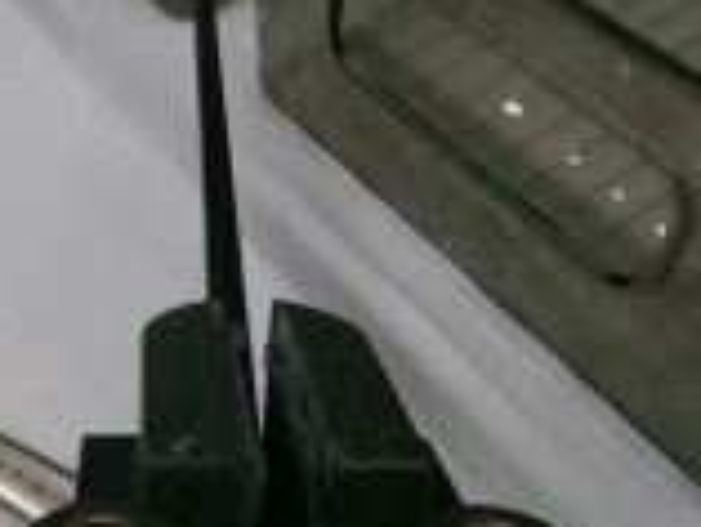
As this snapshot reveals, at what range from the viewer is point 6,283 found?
0.696ft

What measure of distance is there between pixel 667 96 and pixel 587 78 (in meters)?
0.014

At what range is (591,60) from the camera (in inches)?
6.19

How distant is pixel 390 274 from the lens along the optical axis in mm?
217

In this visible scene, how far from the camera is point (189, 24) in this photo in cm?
26.9

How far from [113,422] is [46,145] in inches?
3.31

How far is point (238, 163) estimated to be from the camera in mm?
237

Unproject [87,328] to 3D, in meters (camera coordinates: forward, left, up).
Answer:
(0.205, 0.057, -0.014)

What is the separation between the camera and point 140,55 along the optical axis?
0.260 metres

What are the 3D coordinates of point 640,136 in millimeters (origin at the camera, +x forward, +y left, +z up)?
(158, -42, 19)

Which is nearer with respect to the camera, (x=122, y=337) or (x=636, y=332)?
(x=636, y=332)

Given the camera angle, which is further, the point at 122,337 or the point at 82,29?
the point at 82,29

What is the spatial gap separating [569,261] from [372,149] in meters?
0.054

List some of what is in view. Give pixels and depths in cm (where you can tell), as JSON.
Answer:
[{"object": "thin black chopstick", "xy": [216, 140]}, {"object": "smoky plastic bin", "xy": [546, 234], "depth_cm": 18.6}]

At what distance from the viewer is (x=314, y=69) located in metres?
0.223

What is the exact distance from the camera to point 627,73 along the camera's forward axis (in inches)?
6.03

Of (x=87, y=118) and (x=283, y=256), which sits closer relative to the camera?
(x=283, y=256)

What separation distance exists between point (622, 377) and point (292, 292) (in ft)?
0.220
